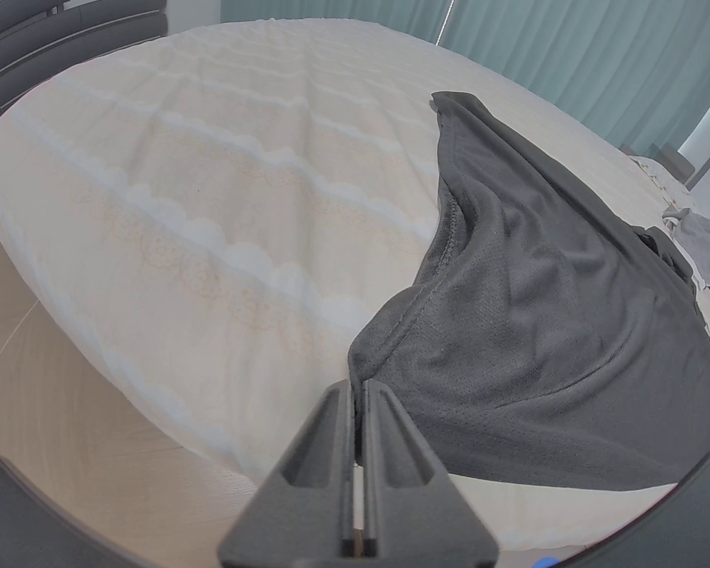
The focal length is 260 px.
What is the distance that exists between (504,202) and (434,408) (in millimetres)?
165

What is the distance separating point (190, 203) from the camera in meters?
0.124

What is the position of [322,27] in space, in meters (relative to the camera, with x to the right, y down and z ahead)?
(-0.094, -0.718, 0.525)

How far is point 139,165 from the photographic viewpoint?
0.419ft

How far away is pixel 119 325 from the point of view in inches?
3.67

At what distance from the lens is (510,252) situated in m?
0.149

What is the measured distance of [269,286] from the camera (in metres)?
0.115

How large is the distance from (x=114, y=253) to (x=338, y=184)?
0.136 meters

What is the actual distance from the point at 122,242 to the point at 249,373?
95 mm

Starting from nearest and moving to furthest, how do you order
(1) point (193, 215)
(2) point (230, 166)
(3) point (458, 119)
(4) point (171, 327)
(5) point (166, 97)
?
(4) point (171, 327), (1) point (193, 215), (2) point (230, 166), (5) point (166, 97), (3) point (458, 119)

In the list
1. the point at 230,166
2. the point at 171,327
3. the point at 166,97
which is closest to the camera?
the point at 171,327

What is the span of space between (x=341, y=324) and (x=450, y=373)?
0.052 metres

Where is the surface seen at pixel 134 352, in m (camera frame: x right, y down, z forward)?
(-0.095, 0.032, 0.092)

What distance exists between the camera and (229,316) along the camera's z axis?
0.342ft

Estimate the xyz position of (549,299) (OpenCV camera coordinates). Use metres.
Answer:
(0.117, 0.012, 0.136)

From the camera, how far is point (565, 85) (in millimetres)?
956

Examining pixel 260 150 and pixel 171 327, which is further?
pixel 260 150

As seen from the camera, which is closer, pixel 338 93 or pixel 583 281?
pixel 583 281

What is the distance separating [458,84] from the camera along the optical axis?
1.388 feet

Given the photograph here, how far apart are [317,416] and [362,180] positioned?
14.7 centimetres

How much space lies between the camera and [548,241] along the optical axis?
160mm

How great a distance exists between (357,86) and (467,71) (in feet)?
2.005

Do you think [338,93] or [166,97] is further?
[338,93]
